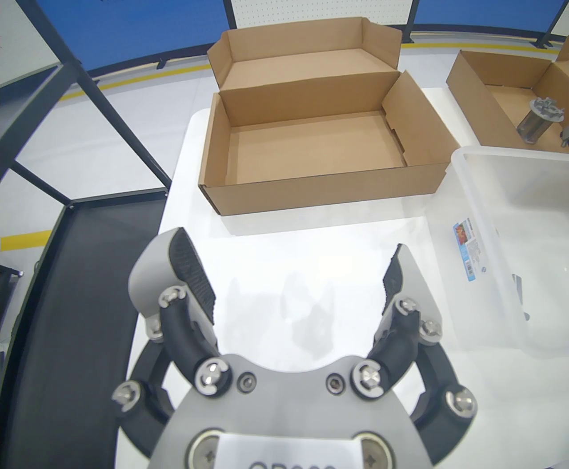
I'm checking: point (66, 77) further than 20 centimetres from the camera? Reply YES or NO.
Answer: YES
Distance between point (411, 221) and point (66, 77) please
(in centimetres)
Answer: 56.1 centimetres
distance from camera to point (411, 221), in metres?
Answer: 0.279 metres
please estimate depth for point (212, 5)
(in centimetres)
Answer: 126.8 centimetres
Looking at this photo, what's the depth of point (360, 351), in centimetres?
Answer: 22.0 centimetres
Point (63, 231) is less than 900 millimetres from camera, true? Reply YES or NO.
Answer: YES
